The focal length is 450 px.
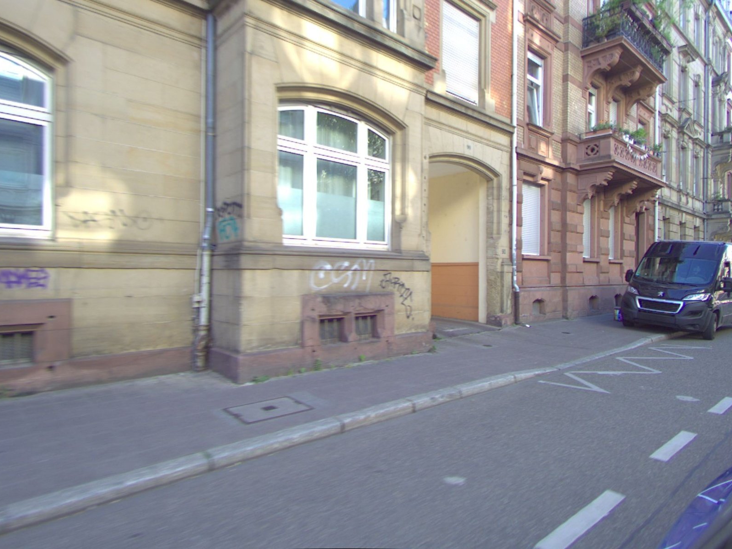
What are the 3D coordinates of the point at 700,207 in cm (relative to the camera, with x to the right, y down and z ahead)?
(1743, -336, 2440)

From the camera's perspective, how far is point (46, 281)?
5140mm

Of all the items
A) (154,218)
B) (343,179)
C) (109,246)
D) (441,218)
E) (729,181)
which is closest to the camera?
(109,246)

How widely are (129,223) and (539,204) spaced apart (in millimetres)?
11613

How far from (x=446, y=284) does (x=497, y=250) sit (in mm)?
2034

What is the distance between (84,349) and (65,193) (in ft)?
6.03

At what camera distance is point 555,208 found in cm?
1437

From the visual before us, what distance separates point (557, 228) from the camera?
1403 centimetres

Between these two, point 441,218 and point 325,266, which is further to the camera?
point 441,218

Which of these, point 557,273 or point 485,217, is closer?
point 485,217

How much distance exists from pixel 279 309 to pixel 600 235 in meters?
13.6

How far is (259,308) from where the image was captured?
593 centimetres

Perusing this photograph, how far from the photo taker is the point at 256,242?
5949 millimetres

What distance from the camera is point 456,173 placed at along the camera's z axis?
43.2ft

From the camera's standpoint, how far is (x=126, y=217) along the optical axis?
5.79 m

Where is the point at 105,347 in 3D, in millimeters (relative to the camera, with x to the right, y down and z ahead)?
(-3258, 884, 5572)

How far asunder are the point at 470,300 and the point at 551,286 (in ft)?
8.93

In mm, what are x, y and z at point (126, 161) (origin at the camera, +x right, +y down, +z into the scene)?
(-3116, -1420, 5777)

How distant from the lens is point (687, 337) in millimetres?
11358

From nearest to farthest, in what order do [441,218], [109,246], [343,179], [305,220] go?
[109,246] → [305,220] → [343,179] → [441,218]

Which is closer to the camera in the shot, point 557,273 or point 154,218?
point 154,218

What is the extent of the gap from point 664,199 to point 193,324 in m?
21.6

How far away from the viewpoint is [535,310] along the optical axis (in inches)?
527
